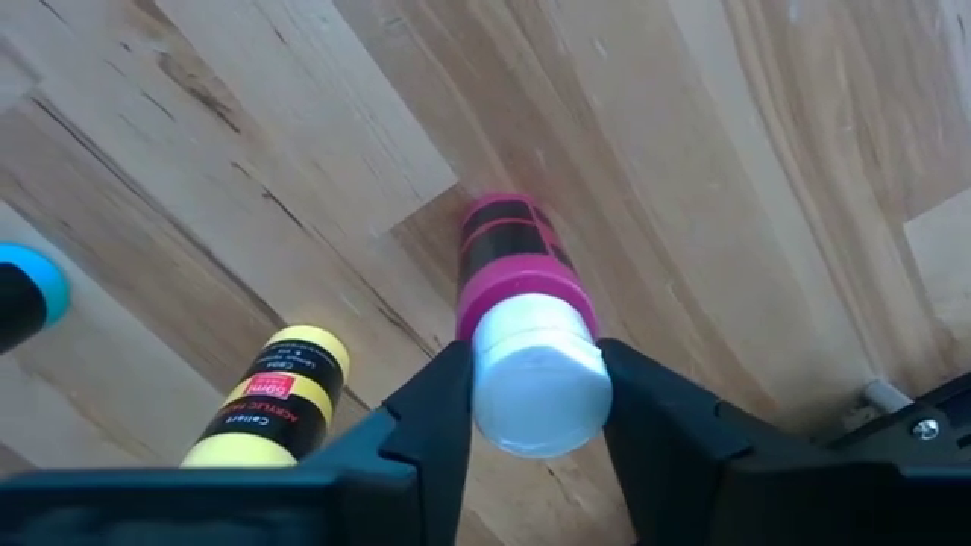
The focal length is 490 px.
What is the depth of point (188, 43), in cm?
15.3
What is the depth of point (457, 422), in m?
0.078
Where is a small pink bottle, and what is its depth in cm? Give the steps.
Pixel: (519, 310)
Endpoints: (462, 339), (594, 309)
Apparent size = √((594 - 462)² + (339 - 309)²) = 135 px
Real size ≈ 3.1 cm
Distance = focal length · real size / apparent size = 490 · 3.1 / 135 = 11.3 cm
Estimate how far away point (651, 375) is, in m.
0.084
